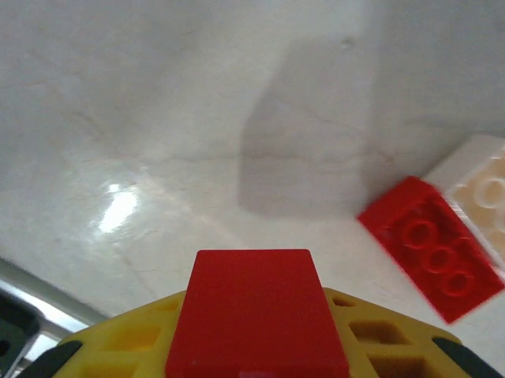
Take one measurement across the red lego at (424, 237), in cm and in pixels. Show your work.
Real span: about 6.5 cm
Opposite edges: (387, 193), (481, 302)
Apparent span = sqrt((481 - 387)^2 + (302 - 193)^2) = 144 px
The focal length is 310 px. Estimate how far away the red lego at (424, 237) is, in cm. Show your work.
Depth = focal length * real span / apparent span = 310 * 6.5 / 144 = 14.0 cm
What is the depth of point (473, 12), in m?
0.125
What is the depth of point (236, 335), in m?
0.062
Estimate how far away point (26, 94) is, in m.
0.129
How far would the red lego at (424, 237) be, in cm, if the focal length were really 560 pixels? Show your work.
Depth = focal length * real span / apparent span = 560 * 6.5 / 144 = 25.3 cm
